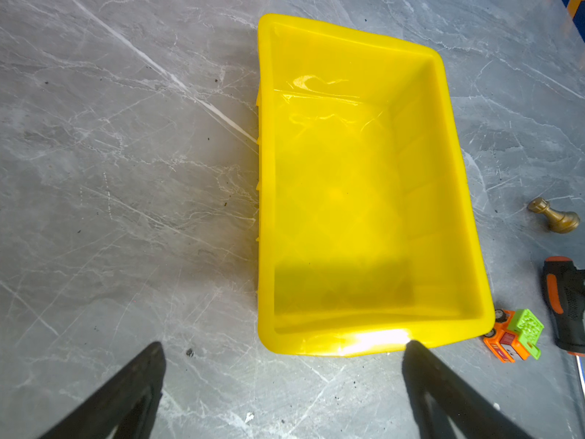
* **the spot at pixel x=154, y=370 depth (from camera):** 8.4 centimetres
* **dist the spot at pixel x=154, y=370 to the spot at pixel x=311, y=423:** 18.0 centimetres
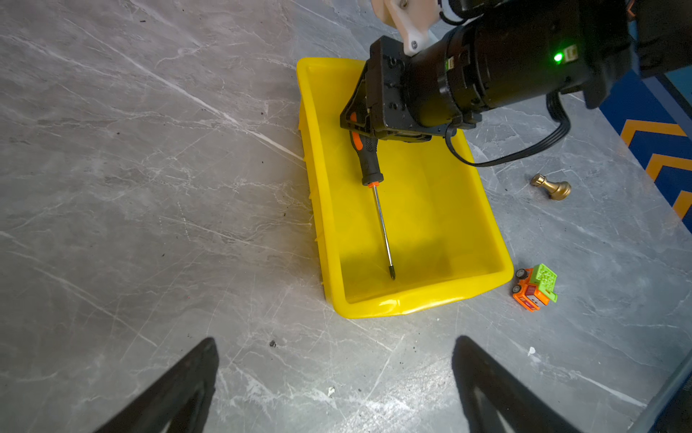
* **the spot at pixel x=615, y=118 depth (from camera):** 54.6 centimetres
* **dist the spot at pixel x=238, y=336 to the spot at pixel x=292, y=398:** 7.1 centimetres
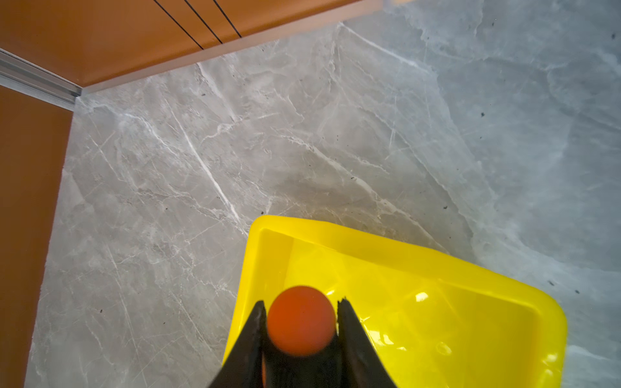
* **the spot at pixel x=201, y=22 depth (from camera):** 30.8 centimetres
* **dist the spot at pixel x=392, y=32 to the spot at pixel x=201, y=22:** 25.9 centimetres
